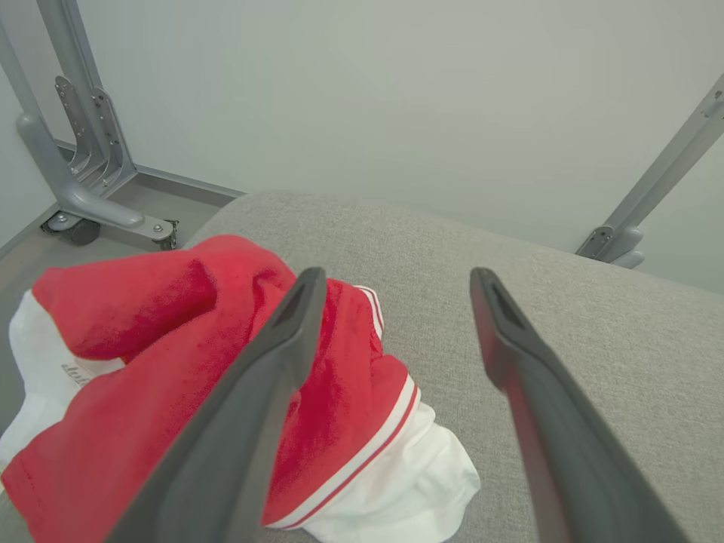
Depth estimate for the grey metal frame leg at pixel (48, 145), please.
A. 0.832 meters
B. 1.181 meters
C. 0.413 meters
D. 0.586 meters
D. 0.586 meters
Find the real distance, not the image one, between pixel (719, 368) and the grey metal frame leg at pixel (48, 145).
A. 0.897 meters
B. 1.319 meters
C. 0.609 meters
A. 0.897 meters
depth check: pixel (719, 368) vs the plain pale wall at pixel (393, 91), which is farther
A. the plain pale wall at pixel (393, 91)
B. pixel (719, 368)
A. the plain pale wall at pixel (393, 91)
Estimate the real-world distance between the plain pale wall at pixel (393, 91) and pixel (257, 118).
A. 0.220 meters
B. 0.148 meters
C. 0.325 meters
D. 0.482 meters
A. 0.220 meters
What distance is pixel (257, 38) from the camera at?
A. 0.483 meters
B. 0.907 meters
C. 1.704 meters
D. 0.257 meters
A. 0.483 meters
Let me know whether pixel (54, 87) is farther from the camera than 0.3 meters.
A. Yes
B. No
A. Yes
Camera-to-pixel (297, 107) range?
A. 0.551 meters
B. 0.251 meters
A. 0.551 meters
